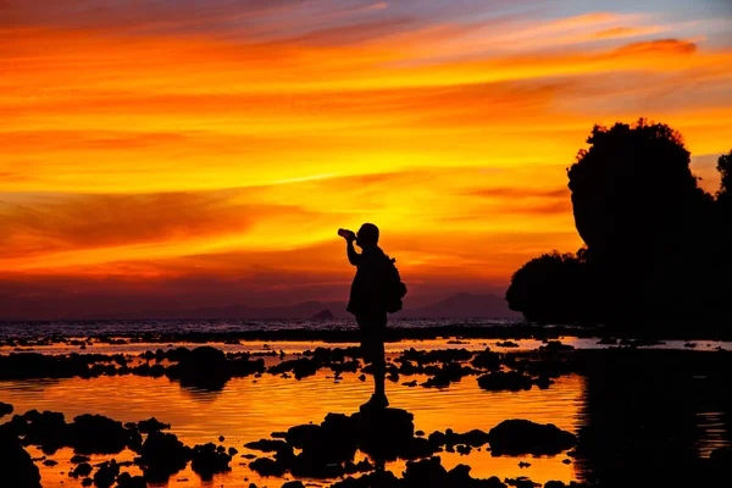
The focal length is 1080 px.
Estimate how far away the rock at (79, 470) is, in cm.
1676.6
